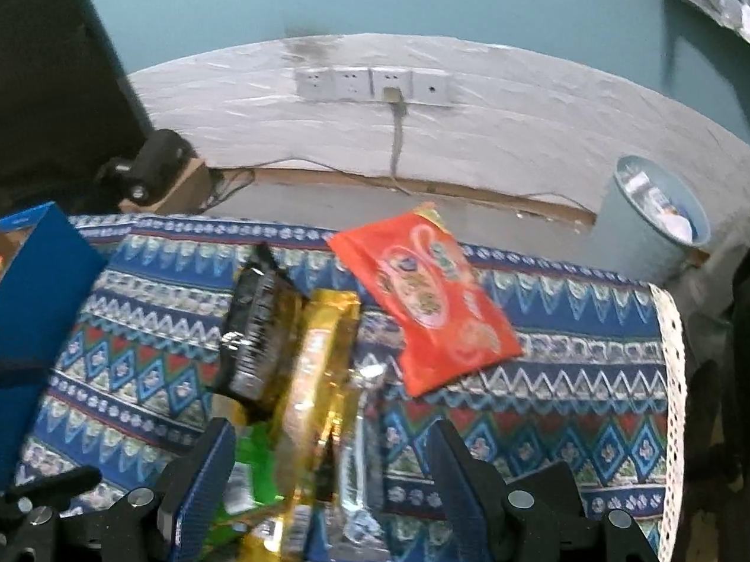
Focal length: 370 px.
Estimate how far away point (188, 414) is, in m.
0.291
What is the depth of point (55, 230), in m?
0.303
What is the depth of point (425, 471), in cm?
24.1
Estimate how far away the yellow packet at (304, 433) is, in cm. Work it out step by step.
True size ~ 4.0 cm
Edges: (272, 425), (328, 439)
Size in pixels = sqrt((328 - 272)**2 + (439 - 425)**2) = 58 px
Distance from the camera = focal length * true size / size in pixels = 370 * 4.0 / 58 = 25.5 cm
